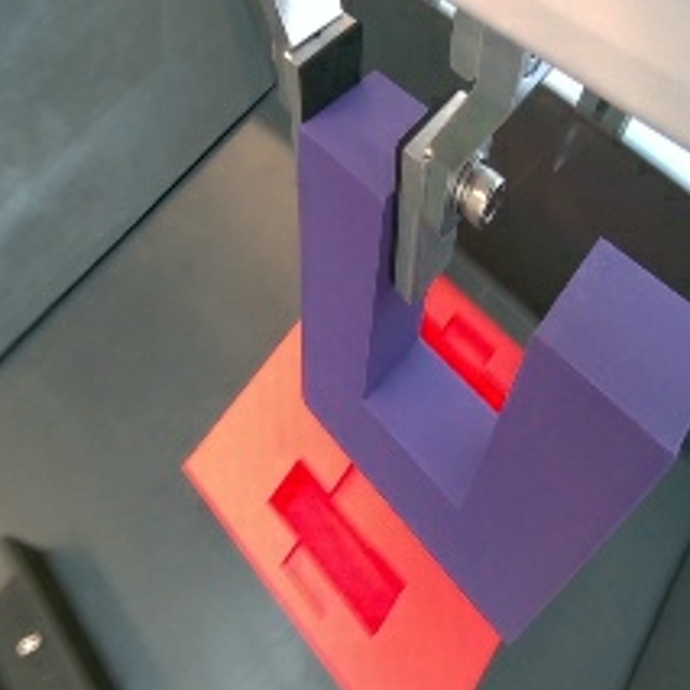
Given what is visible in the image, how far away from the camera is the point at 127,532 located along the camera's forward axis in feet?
1.393

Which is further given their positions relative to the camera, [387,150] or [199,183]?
[199,183]

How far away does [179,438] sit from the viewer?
45.0 cm

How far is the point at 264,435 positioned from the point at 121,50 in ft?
1.134

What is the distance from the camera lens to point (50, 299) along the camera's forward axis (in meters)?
0.494

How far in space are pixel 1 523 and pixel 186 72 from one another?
374mm

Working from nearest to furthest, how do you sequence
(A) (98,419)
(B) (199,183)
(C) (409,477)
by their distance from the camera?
(C) (409,477), (A) (98,419), (B) (199,183)

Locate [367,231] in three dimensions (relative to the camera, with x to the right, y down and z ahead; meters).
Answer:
(0.006, -0.022, 0.129)

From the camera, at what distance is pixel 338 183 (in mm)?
129

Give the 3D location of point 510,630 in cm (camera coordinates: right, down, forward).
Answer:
(5.5, 7.1, 16.8)

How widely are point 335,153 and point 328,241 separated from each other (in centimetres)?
2.3

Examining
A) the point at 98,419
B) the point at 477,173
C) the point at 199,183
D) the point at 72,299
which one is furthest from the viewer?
the point at 199,183

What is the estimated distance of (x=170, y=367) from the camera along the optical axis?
0.475 meters

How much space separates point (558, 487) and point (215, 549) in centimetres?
35.2

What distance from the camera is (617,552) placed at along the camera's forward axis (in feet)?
1.327

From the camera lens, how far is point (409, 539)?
0.362m

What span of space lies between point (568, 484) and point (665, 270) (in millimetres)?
331

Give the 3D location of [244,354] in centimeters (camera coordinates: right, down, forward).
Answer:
(-9.4, 0.7, 47.6)

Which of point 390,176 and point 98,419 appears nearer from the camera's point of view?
point 390,176

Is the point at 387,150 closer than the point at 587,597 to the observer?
Yes

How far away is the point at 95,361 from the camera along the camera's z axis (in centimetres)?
48.0

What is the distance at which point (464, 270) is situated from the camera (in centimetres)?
49.6

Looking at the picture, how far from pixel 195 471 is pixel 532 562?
0.296 m
